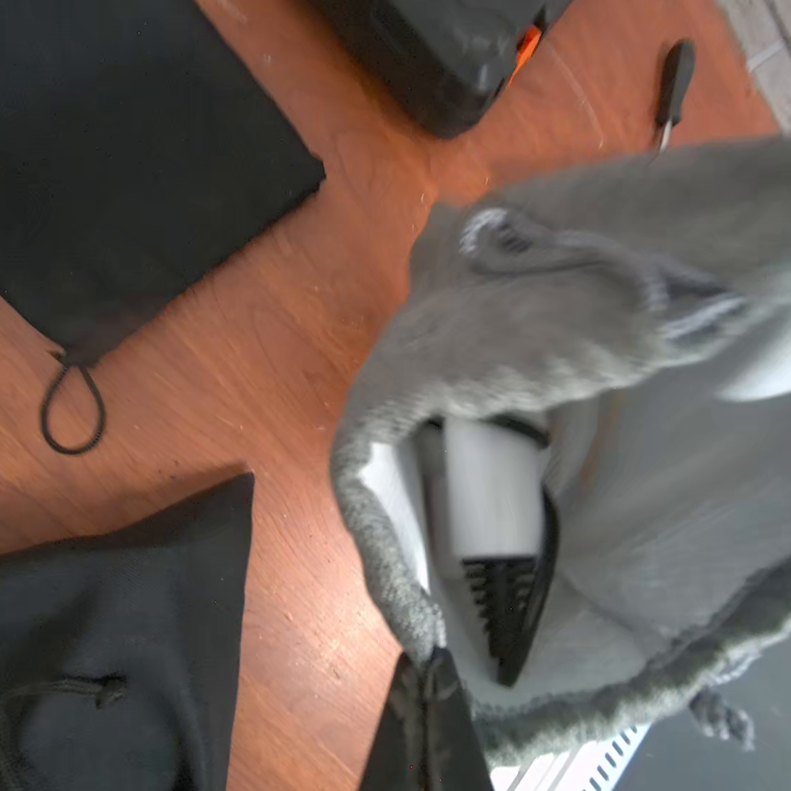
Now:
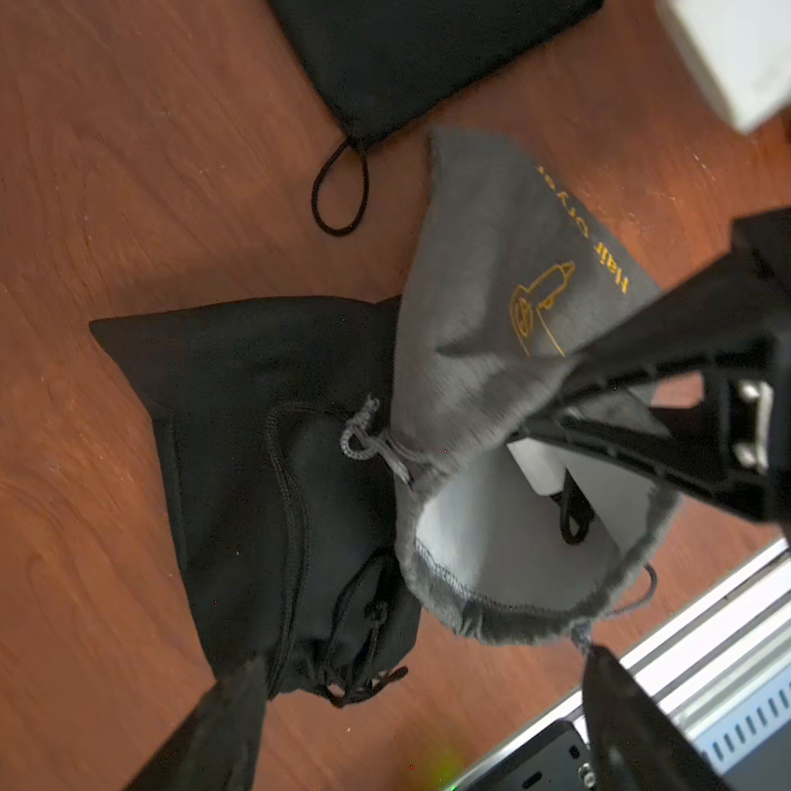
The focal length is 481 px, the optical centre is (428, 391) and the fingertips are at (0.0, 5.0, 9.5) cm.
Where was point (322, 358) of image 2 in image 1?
[66, 618]
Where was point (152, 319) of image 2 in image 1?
out of view
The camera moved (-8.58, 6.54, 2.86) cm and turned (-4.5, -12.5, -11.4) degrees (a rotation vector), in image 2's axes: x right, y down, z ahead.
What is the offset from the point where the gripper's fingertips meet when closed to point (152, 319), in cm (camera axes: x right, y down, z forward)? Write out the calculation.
Match in image 1: out of view, so can't triangulate
Depth ~ 26.2 cm
Right of the camera ~ -15.0 cm
Down from the camera ~ -3.7 cm
Offset = (right, down, depth) - fingertips = (-15.0, -3.7, 26.2) - (0.0, 5.0, 9.5) = (-15.0, -8.7, 16.7) cm
Would closing now pinch that exact spot? no
